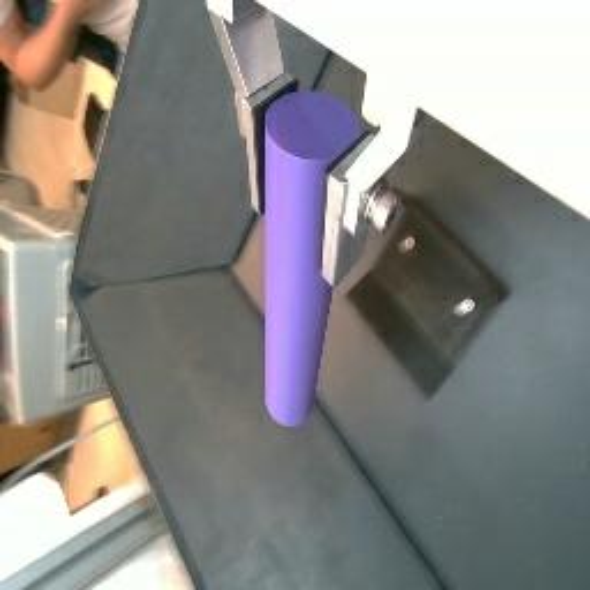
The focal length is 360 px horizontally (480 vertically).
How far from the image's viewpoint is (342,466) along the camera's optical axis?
43.5 cm

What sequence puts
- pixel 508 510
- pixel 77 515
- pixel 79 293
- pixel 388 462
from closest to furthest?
pixel 508 510 < pixel 388 462 < pixel 77 515 < pixel 79 293

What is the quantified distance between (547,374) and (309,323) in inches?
11.31

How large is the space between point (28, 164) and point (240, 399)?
2582 millimetres

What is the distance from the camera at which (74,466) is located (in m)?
2.186

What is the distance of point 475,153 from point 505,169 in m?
0.030

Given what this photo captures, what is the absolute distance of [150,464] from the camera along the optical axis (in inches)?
17.67

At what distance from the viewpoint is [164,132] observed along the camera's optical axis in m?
0.464

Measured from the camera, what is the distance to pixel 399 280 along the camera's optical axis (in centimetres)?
39.7

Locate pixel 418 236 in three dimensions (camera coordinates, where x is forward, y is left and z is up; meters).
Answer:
(0.382, -0.138, 0.047)

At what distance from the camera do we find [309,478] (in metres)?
0.433

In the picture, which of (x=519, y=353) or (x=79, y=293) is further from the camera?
(x=79, y=293)

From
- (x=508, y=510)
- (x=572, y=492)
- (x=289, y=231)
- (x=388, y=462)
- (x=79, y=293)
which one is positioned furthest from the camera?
(x=79, y=293)

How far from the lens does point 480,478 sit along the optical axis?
14.45 inches

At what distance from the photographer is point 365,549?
0.402 metres

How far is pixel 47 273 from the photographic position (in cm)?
78.0

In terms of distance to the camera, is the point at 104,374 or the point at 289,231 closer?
the point at 289,231

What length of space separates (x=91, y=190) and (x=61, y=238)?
0.379 meters

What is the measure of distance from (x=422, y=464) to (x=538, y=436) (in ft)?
0.376

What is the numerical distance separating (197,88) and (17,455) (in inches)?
90.33

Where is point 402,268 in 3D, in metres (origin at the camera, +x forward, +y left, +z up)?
(0.394, -0.125, 0.022)

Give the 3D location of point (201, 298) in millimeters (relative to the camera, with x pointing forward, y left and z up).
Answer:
(532, 128, -4)

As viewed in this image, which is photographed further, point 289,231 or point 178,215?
point 178,215
